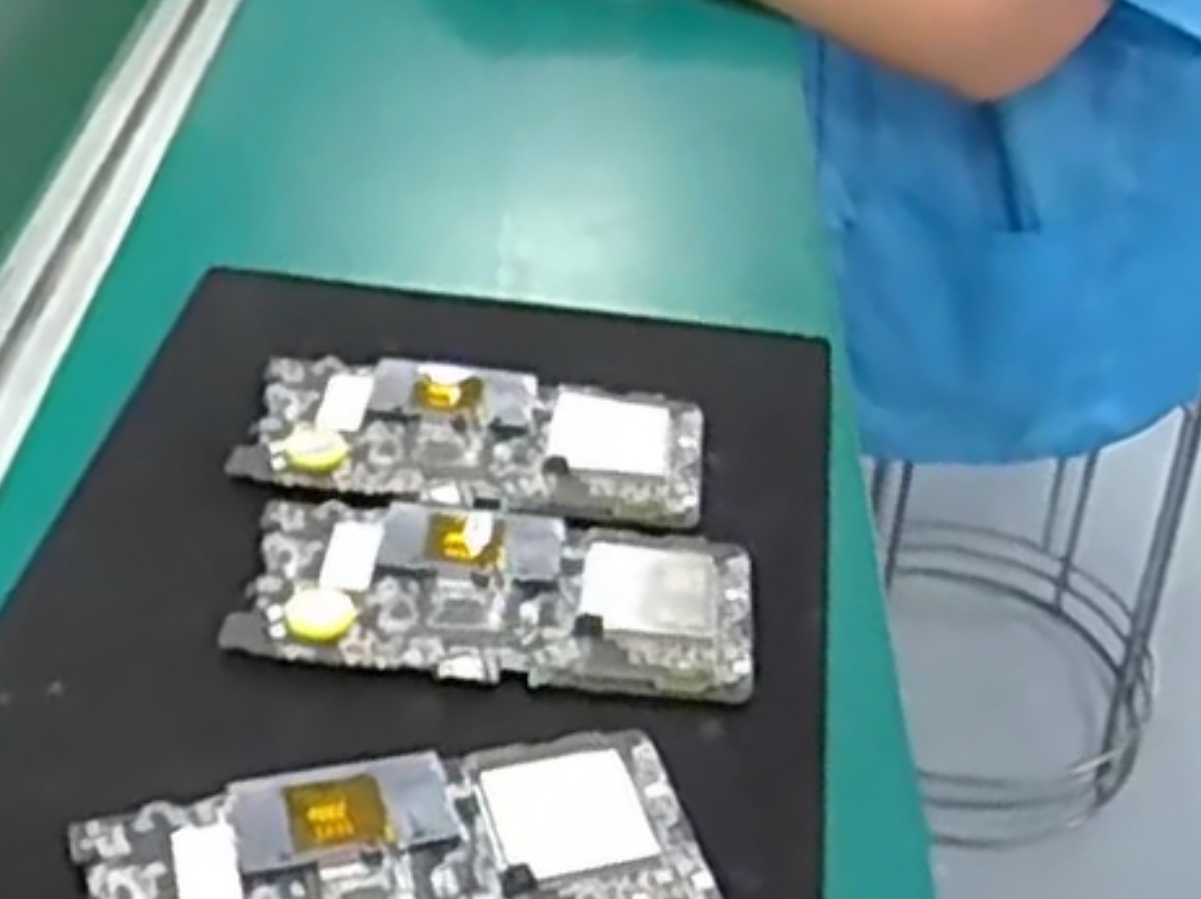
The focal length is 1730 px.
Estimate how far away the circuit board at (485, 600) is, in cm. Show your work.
Endpoints: (250, 580), (754, 624)
True size ≈ 15.9 cm
Size in pixels = √((754 - 250)² + (624 - 580)²) = 506 px
Depth = focal length × true size / size in pixels = 1730 × 15.9 / 506 = 54.4 cm
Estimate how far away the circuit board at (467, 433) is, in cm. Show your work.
Endpoints: (259, 412), (705, 463)
True size ≈ 15.6 cm
Size in pixels = √((705 - 259)² + (463 - 412)²) = 449 px
Depth = focal length × true size / size in pixels = 1730 × 15.6 / 449 = 60.1 cm
